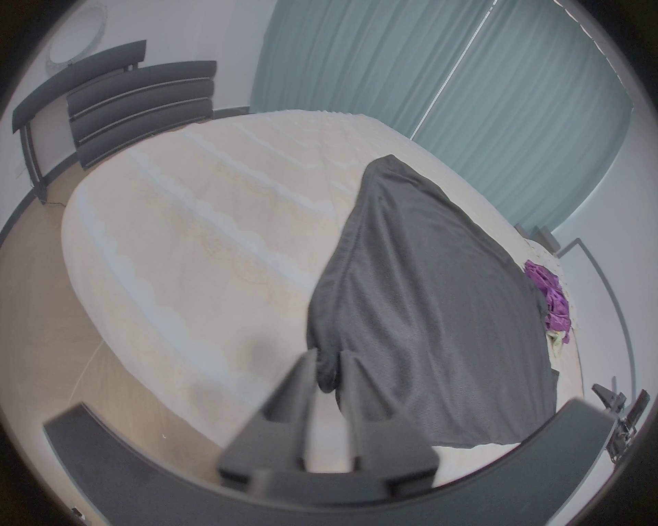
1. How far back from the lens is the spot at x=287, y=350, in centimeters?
9.1
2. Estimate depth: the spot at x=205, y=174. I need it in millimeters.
143
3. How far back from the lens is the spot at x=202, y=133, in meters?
0.177
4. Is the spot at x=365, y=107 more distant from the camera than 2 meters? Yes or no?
no
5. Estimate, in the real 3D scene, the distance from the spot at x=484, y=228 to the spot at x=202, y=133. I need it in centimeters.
67.3
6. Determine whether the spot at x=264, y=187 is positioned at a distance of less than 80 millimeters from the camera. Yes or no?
no
